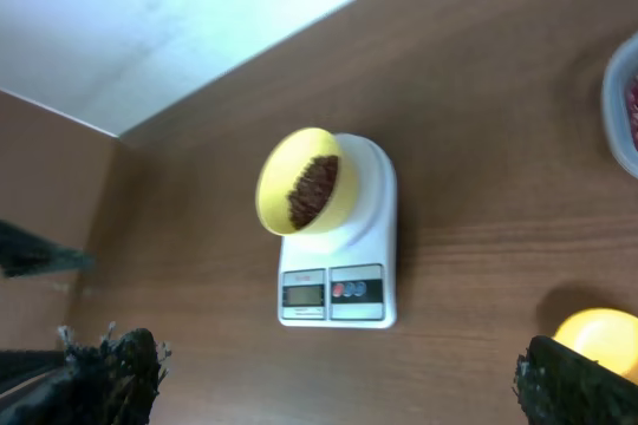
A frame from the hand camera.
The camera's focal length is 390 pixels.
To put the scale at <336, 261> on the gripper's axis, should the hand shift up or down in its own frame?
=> down
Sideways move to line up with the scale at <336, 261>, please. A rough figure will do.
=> left by 1 centimetre
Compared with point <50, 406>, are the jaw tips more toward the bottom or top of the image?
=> top
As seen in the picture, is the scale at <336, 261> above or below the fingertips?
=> above
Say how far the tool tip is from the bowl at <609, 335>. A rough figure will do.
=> 24 centimetres
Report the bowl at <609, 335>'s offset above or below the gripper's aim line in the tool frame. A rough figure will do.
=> down by 11 centimetres
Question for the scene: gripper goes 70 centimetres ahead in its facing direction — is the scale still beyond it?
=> no
